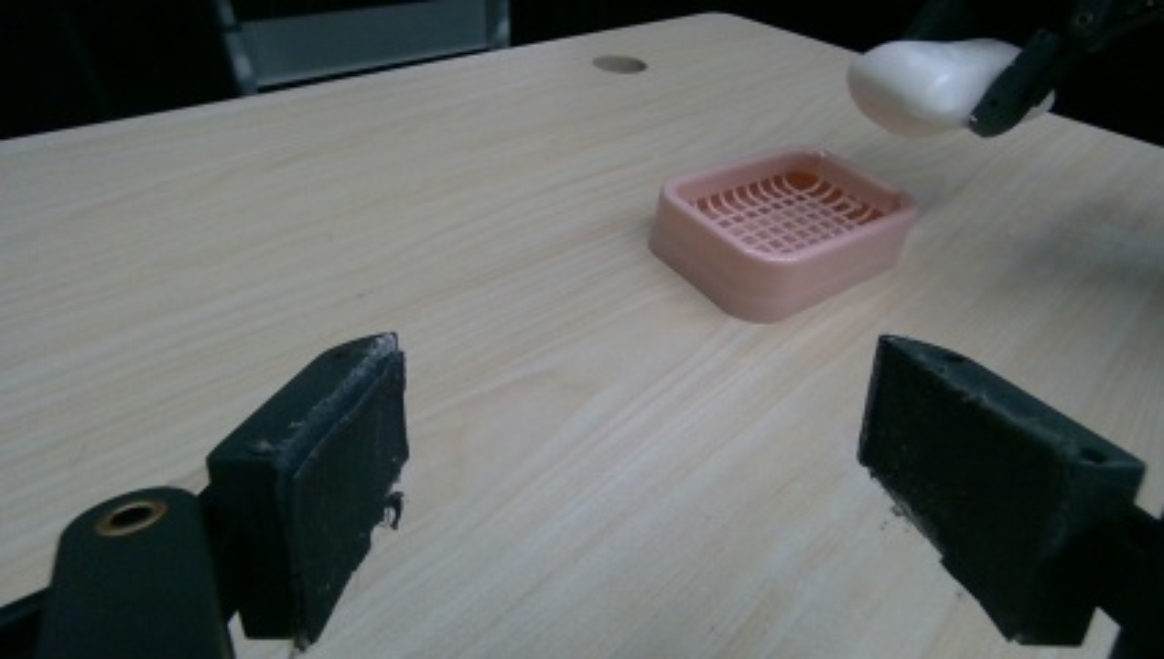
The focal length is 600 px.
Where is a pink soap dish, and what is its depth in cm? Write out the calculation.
Position in the image: (781, 226)
Opposite edges: (666, 262), (912, 203)
Size in the image = √((912 − 666)² + (262 − 203)²) = 253 px
Real size ≈ 12.8 cm
Depth = focal length × real size / size in the image = 600 × 12.8 / 253 = 30.4 cm
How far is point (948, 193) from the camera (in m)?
0.388
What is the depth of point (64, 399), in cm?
21.0
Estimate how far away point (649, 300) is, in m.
0.280
